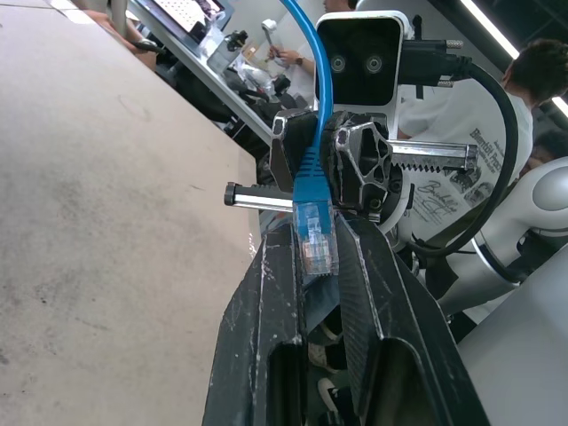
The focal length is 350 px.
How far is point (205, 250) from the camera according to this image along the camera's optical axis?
0.367m

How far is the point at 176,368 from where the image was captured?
23.4cm

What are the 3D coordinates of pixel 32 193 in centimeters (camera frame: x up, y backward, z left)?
(1.5, -25.2, 18.5)

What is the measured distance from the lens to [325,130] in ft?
0.360

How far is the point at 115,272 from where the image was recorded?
0.258m

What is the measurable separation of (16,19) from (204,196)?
30.9cm

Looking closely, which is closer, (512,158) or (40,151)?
(512,158)

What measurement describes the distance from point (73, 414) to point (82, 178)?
202 millimetres

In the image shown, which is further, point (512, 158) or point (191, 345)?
point (191, 345)

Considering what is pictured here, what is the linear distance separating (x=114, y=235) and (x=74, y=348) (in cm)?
11.0

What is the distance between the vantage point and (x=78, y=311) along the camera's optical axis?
0.694 ft

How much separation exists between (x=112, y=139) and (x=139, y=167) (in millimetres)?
43

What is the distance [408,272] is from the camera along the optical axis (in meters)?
0.072

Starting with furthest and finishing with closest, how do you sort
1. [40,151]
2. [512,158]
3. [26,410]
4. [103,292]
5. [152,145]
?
[152,145], [40,151], [103,292], [512,158], [26,410]

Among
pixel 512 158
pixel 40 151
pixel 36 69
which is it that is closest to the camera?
pixel 512 158

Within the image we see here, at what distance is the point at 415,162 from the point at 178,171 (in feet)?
1.152

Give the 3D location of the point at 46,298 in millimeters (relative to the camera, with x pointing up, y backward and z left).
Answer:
(-50, -202, 140)

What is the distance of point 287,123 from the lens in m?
0.103

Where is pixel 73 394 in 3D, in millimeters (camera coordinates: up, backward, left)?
(-92, -176, 108)

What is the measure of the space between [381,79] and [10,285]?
0.224 meters

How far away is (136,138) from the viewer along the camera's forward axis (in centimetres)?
42.8

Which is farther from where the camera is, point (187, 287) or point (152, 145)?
point (152, 145)

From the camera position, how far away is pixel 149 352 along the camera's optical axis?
0.748 feet
